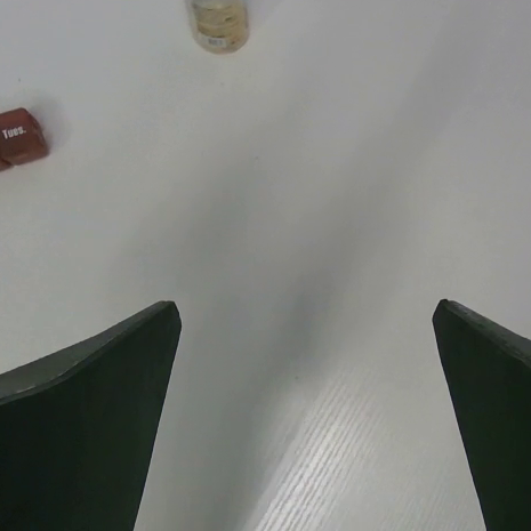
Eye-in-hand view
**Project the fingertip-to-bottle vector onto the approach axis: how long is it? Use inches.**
Looks like 11.2 inches.

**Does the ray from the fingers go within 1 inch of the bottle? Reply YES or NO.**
NO.

